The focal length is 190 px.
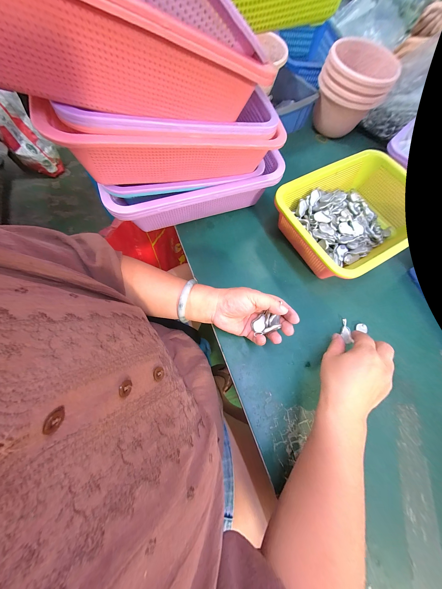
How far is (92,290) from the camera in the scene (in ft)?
0.660

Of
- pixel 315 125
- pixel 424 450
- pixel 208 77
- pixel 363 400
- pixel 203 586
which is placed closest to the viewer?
pixel 203 586

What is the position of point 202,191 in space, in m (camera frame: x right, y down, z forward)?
(-0.029, -0.161, 0.293)

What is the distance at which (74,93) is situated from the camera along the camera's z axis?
6.66 inches

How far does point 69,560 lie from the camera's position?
0.093 m

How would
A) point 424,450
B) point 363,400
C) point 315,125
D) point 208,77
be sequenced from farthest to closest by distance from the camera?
point 315,125 → point 424,450 → point 363,400 → point 208,77

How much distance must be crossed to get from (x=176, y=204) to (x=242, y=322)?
20.8cm

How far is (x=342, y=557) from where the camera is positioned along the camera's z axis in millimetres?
161

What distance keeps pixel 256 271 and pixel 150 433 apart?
11.13 inches

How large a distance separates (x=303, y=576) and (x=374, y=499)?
165mm

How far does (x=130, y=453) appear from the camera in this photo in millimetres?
135

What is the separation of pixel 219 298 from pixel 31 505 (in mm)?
220

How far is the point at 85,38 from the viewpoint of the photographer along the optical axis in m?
0.140

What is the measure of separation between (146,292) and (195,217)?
18.9cm

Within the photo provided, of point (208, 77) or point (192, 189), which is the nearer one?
point (208, 77)

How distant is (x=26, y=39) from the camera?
135mm

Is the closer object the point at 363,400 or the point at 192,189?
the point at 363,400

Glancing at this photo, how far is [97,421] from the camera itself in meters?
0.129

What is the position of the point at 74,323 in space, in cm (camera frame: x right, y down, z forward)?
(-11.7, 2.3, 14.8)

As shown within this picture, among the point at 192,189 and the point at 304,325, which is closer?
the point at 192,189

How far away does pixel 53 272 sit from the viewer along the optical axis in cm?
16.7

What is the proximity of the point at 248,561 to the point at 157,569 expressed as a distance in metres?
0.123

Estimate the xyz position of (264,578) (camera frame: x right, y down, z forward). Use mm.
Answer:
(38, 245, 160)
